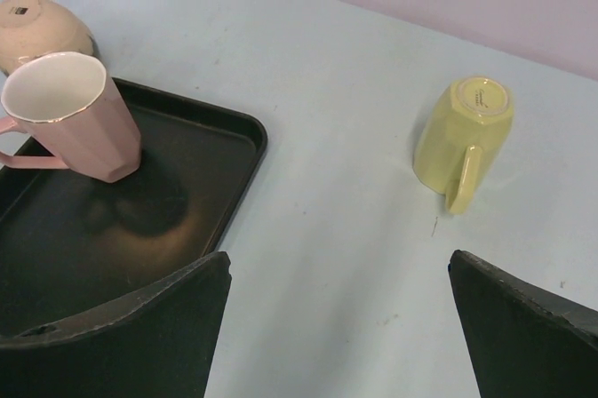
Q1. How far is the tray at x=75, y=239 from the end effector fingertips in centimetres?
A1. 34.9 centimeters.

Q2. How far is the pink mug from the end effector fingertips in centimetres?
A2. 35.1 centimeters.

